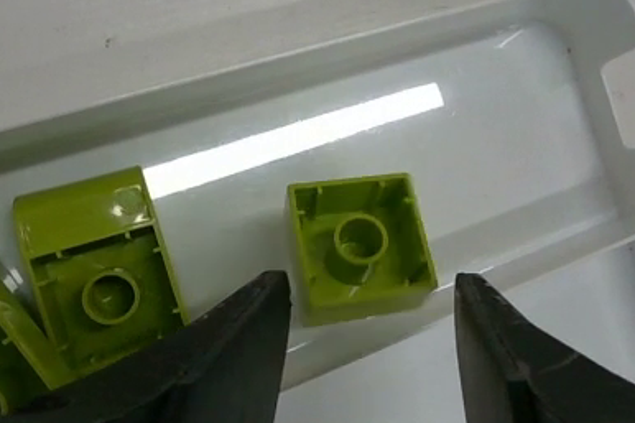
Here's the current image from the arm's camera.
- the lime-green brick located at <359, 239> left/right from fingers: Left by 0.6cm
- the lime-green brick located at <359, 239> offset from the fingertips along pointing direction: 1.9cm
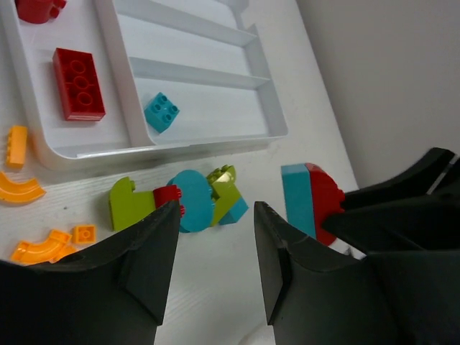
- the small teal block located at <160, 111> left/right from fingers: Left by 7.3cm
- the small teal block located at <160, 111> offset from the fingertips along pointing direction: 17.3cm
